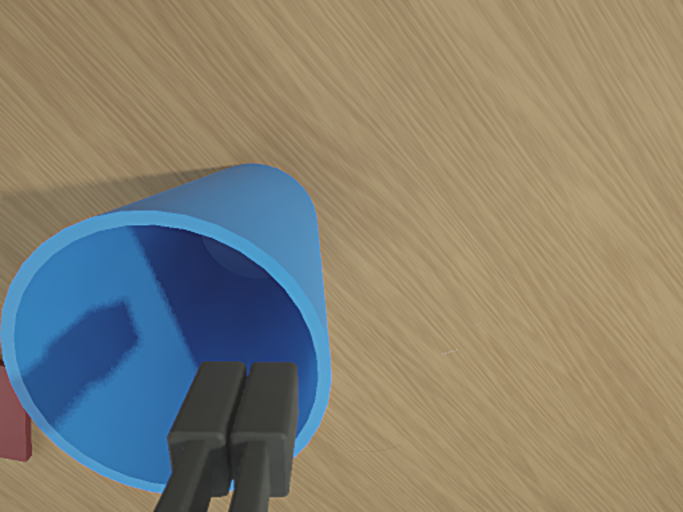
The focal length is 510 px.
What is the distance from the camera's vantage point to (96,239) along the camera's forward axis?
0.406 feet

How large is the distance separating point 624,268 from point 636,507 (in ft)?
0.451

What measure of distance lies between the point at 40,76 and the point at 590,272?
0.236m

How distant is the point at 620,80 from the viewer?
19.0 centimetres

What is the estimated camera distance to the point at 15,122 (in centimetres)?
20.2

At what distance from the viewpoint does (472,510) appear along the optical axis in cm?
26.8

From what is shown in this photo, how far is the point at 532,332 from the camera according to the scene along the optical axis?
0.752ft

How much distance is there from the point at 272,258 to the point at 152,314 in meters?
0.083

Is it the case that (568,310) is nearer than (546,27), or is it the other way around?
(546,27)

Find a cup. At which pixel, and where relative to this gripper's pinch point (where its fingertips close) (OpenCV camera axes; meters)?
[164, 314], offset (-0.043, -0.005, 0.078)

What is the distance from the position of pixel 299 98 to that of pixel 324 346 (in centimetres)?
11.8

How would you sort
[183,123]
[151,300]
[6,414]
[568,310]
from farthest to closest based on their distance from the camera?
[6,414]
[568,310]
[183,123]
[151,300]

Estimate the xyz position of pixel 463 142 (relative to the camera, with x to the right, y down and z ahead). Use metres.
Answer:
(0.048, -0.045, 0.200)

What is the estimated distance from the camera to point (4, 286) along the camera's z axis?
0.229m

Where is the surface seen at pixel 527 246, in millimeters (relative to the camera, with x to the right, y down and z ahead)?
(78, -4, 214)

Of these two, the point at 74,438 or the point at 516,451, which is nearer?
the point at 74,438

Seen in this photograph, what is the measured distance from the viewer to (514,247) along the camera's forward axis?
21.5cm

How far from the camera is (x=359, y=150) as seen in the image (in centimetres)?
20.2
